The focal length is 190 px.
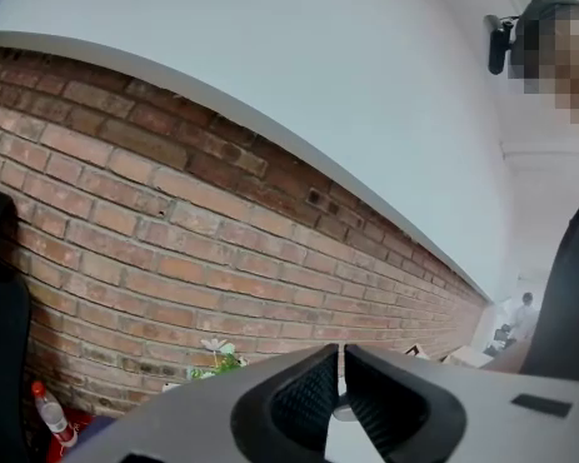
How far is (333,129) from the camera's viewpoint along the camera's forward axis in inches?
15.49

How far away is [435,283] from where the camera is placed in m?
0.90

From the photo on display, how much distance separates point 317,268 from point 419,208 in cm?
40.2

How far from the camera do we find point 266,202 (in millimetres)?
505

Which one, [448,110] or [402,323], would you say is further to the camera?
[402,323]

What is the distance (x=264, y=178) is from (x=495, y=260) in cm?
224.8

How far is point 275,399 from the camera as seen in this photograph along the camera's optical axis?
5.4 centimetres

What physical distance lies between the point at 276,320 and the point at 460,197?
0.97 metres

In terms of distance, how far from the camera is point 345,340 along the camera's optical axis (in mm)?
648

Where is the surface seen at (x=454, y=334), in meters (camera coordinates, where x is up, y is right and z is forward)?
(-0.997, 1.575, 1.219)

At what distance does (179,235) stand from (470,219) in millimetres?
1293

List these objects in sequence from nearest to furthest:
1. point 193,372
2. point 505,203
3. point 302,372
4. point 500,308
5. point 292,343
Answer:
point 302,372, point 193,372, point 292,343, point 505,203, point 500,308

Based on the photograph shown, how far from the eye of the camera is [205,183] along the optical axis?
1.467ft

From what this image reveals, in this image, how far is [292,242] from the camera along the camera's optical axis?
53.9 cm

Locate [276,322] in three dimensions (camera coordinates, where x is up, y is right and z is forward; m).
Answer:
(-0.271, -0.045, 0.535)

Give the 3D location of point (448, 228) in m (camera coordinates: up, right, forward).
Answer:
(0.032, 0.681, 0.641)

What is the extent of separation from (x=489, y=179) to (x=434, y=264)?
841mm

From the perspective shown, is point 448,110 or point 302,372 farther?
point 448,110

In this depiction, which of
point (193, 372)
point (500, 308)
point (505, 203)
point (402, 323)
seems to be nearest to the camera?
point (193, 372)

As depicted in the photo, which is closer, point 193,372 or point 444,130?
point 193,372

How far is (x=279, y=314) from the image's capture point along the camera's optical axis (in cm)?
53.8

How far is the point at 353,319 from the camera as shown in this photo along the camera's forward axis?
2.141ft

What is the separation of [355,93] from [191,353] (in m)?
0.80
